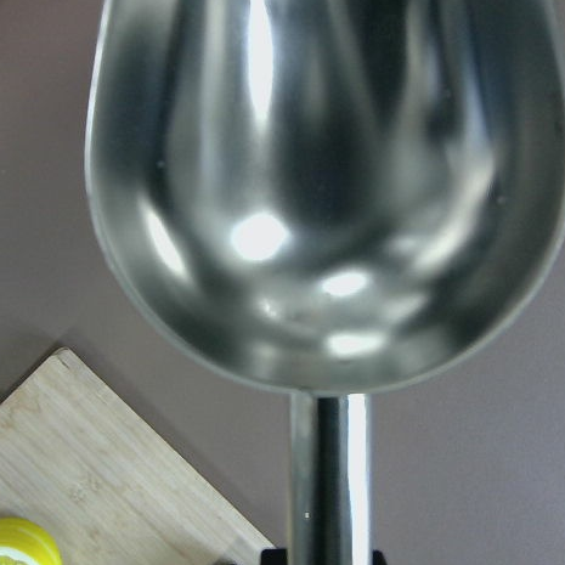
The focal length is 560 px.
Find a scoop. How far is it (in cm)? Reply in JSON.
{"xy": [329, 168], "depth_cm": 12.0}
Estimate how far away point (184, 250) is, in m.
0.12
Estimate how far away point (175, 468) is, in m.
0.34
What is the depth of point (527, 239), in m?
0.11
